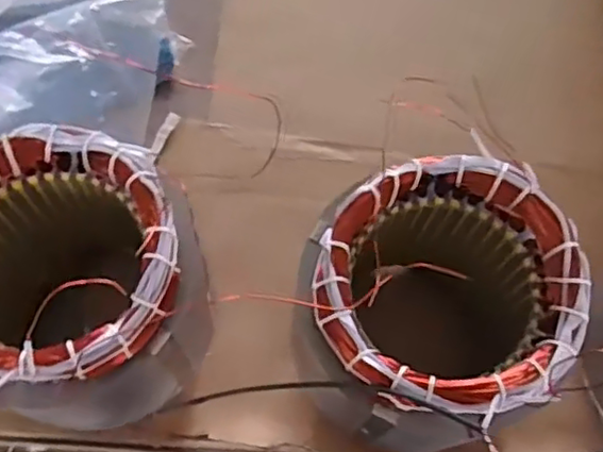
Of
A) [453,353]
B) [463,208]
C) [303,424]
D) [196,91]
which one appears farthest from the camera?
[196,91]

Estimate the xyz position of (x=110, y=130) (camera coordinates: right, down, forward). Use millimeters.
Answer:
(-134, -67, 476)

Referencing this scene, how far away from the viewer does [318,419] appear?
1.531ft

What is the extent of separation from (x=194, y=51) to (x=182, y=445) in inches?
12.74

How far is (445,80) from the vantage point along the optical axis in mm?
608

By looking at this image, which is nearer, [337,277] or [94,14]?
[337,277]

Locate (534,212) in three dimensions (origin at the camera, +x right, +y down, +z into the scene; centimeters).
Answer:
(12.3, -0.7, 35.5)

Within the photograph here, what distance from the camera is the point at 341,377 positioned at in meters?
0.347

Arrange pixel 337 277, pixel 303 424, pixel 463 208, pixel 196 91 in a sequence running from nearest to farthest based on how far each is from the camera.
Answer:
pixel 337 277 < pixel 463 208 < pixel 303 424 < pixel 196 91

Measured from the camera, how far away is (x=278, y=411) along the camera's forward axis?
0.471 meters

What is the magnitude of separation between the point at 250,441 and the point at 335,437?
0.058 meters

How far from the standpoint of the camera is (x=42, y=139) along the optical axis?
0.376 metres

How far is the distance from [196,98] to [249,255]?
0.145 meters

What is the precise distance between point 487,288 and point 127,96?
294 millimetres

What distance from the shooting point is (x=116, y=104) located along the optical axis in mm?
476

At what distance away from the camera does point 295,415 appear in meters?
0.469

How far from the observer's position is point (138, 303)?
1.100ft

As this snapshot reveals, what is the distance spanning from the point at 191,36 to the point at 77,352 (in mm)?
347

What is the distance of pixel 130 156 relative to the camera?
0.364 m

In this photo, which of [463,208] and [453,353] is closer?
[463,208]

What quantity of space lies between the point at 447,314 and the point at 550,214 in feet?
0.584

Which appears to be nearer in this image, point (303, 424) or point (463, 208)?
point (463, 208)

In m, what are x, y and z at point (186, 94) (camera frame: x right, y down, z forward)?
(-0.096, -0.110, 0.569)
